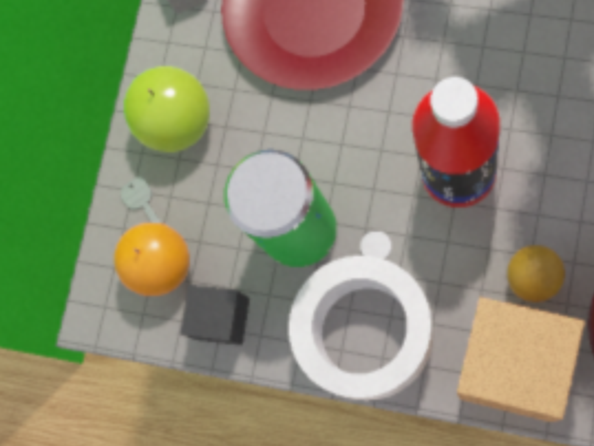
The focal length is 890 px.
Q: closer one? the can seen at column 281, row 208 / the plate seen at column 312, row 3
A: can
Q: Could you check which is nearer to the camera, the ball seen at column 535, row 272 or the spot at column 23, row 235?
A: ball seen at column 535, row 272
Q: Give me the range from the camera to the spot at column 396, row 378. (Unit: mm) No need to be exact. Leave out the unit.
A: 672
